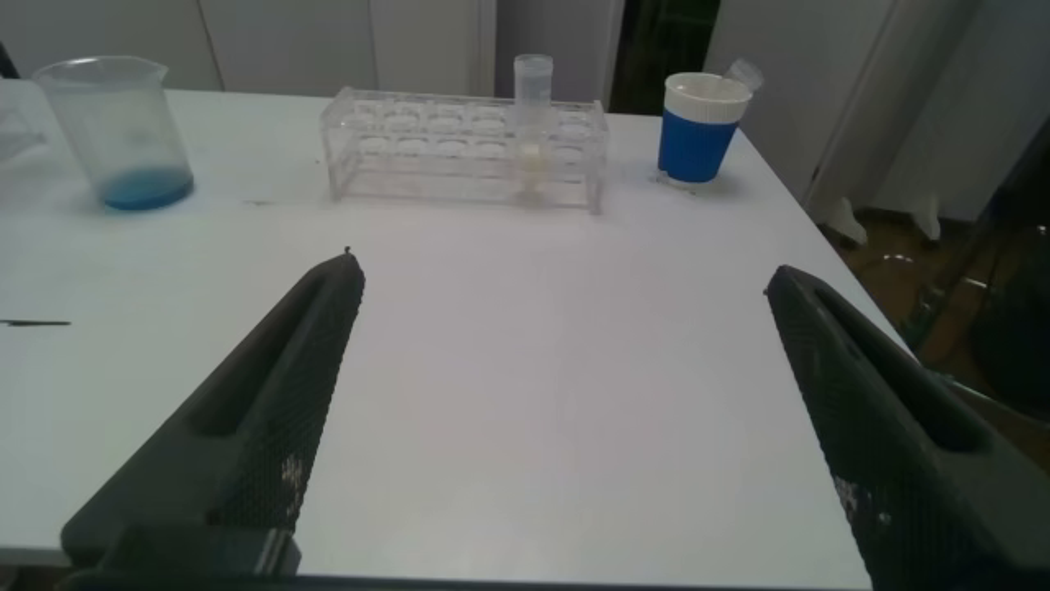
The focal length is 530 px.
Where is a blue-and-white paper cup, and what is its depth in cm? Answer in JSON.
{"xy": [706, 97], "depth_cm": 49.8}
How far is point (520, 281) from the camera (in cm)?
39.7
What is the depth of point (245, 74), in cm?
132.3
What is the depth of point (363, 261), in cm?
40.4
